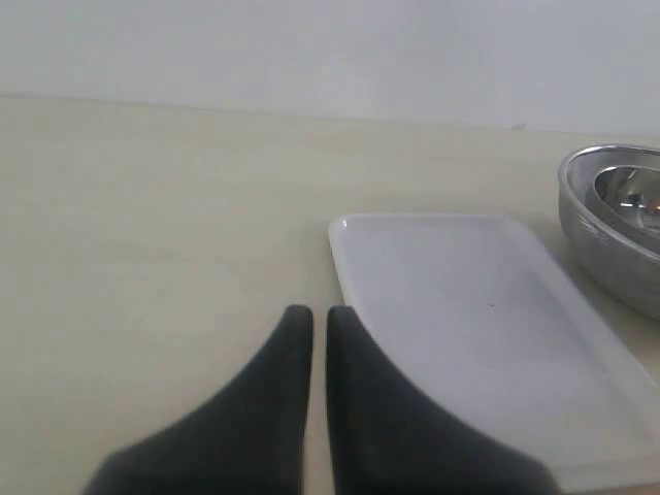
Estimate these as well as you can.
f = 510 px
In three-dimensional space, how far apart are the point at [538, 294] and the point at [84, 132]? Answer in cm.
46.8 cm.
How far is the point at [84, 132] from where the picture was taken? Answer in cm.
53.9 cm.
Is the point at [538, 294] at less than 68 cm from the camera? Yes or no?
Yes.
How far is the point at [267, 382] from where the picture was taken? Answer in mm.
80 mm.
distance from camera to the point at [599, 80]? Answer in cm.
65.8 cm.
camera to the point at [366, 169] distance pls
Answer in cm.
54.0 cm.
